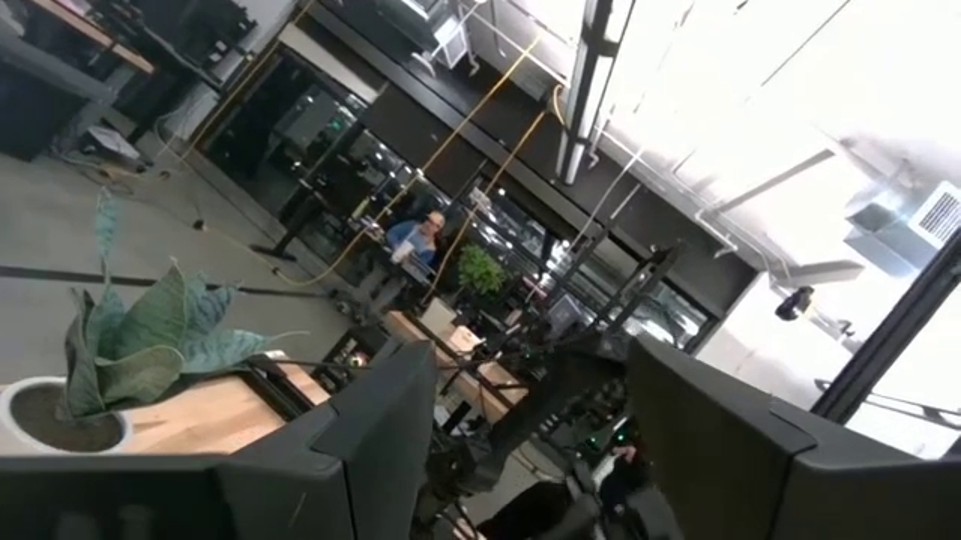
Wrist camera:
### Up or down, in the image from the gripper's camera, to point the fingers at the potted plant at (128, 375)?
down

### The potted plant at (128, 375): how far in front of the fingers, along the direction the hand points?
21.4 cm

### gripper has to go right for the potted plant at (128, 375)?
no

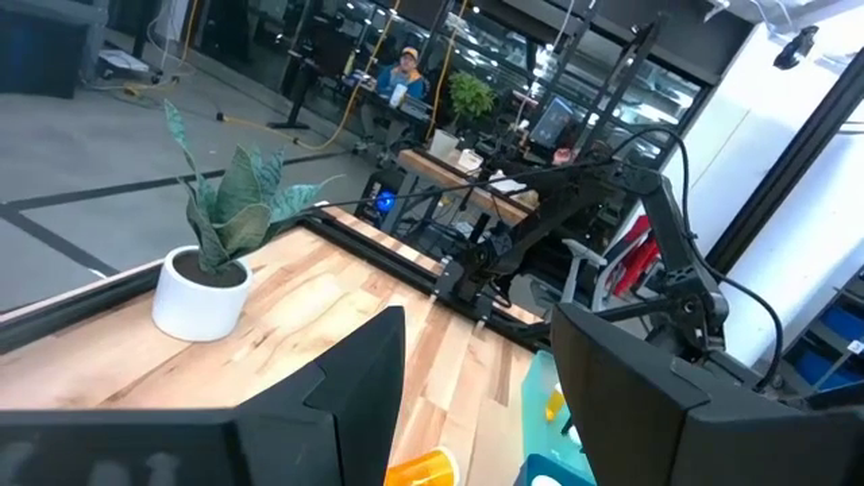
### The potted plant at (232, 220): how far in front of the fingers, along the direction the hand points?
32.7 cm

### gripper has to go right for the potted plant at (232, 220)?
no

